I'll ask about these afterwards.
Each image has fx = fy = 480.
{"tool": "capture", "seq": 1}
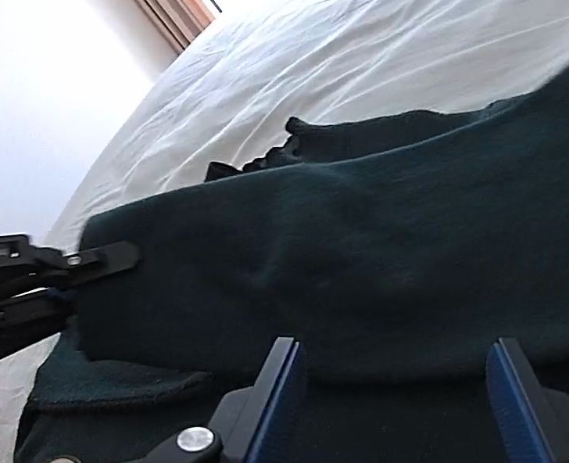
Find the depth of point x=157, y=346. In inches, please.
I'd say 11.2 inches.
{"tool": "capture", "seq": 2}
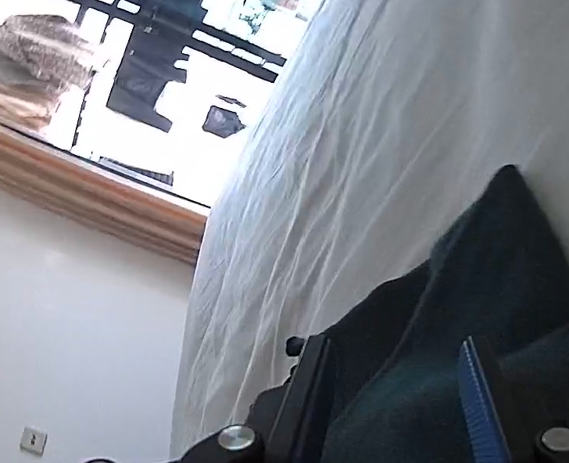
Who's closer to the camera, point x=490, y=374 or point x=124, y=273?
Point x=490, y=374 is closer.
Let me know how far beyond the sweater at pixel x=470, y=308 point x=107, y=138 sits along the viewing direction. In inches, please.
Around 113.6 inches, I think.
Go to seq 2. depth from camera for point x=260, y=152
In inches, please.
42.8 inches or so.
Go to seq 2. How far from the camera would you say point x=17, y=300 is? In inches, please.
Point x=17, y=300 sits about 73.0 inches away.
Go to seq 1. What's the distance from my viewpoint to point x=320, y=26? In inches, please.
Its depth is about 27.3 inches.
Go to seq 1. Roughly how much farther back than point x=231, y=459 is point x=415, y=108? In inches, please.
Something like 11.2 inches.
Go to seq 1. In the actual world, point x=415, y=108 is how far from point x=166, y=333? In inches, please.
Straight line: 9.9 inches.
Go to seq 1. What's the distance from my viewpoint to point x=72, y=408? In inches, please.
13.8 inches from the camera.
